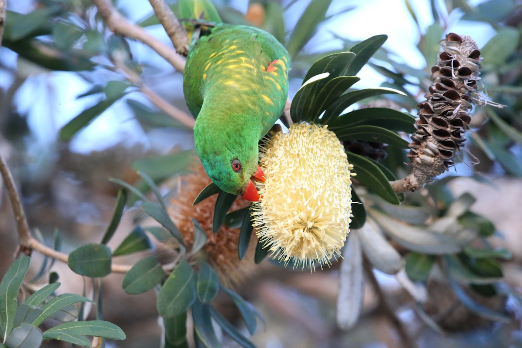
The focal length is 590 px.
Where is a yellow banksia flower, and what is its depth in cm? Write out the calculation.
Position in the image: (305, 196)
Edges: (302, 268), (307, 124)
Size in pixels = √((307 − 302)² + (268 − 124)²) = 144 px
Physical size ≈ 9.8 cm
Distance = focal length × physical size / size in pixels = 590 × 9.8 / 144 = 40.2 cm
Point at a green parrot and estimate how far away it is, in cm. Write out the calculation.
Position in the image: (235, 102)
Edges: (230, 192), (238, 26)
Size in pixels = √((238 − 230)² + (192 − 26)²) = 166 px
Physical size ≈ 12.2 cm
Distance = focal length × physical size / size in pixels = 590 × 12.2 / 166 = 43.4 cm
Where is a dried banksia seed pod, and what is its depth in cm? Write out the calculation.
Position in the image: (445, 109)
Edges: (418, 188), (467, 36)
Size in pixels = √((467 − 418)² + (188 − 36)²) = 160 px
Physical size ≈ 10.7 cm
Distance = focal length × physical size / size in pixels = 590 × 10.7 / 160 = 39.5 cm
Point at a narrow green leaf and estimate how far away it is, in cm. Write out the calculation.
Position in the image: (353, 99)
Edges: (325, 112), (402, 92)
Size in pixels = √((402 − 325)² + (112 − 92)²) = 80 px
Physical size ≈ 5.8 cm
Distance = focal length × physical size / size in pixels = 590 × 5.8 / 80 = 42.8 cm
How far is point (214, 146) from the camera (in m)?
0.41
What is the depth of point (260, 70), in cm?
45.1
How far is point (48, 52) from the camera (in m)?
0.65
